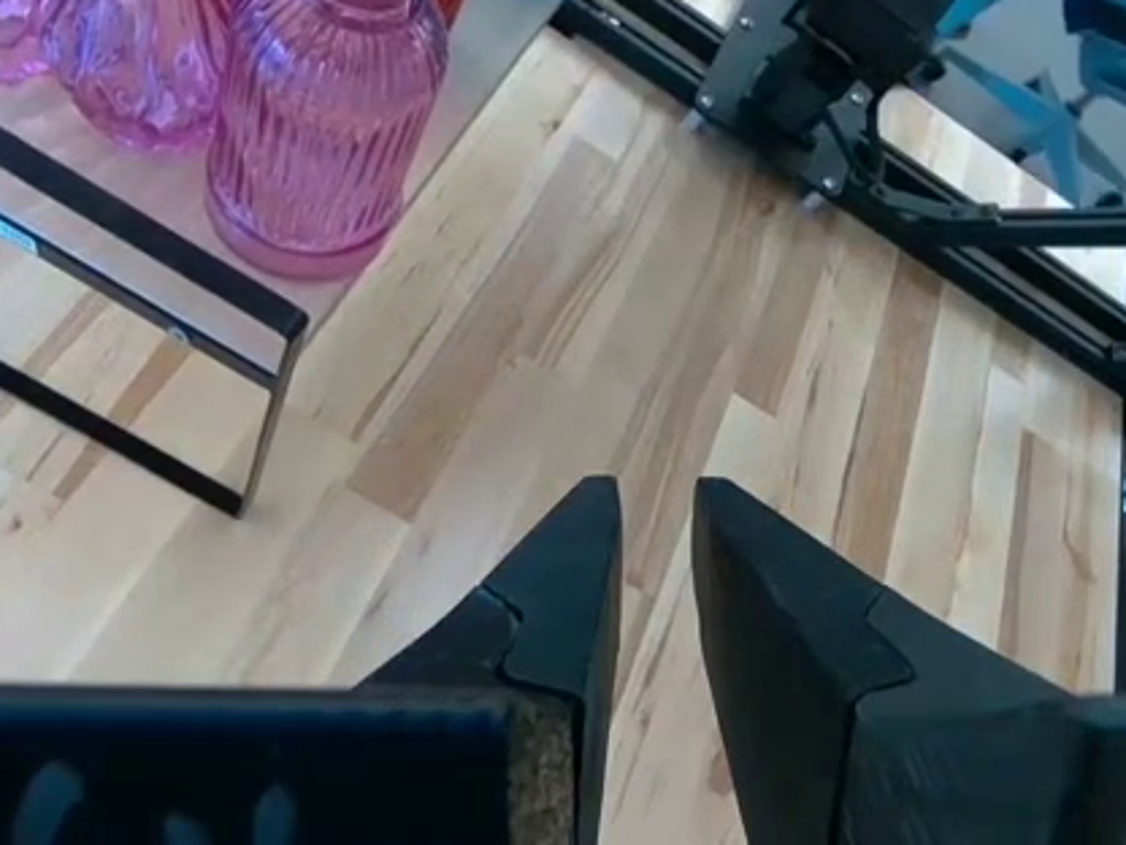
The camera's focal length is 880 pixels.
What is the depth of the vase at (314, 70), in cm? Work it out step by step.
Physical span ≈ 5.5 cm
Endpoints: (230, 57), (433, 90)
Span in the image = √((433 − 230)² + (90 − 57)²) = 206 px
Depth = focal length × physical span / span in the image = 880 × 5.5 / 206 = 23.5 cm
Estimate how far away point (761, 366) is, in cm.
56.8
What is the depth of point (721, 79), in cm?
63.9
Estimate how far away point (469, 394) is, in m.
0.476
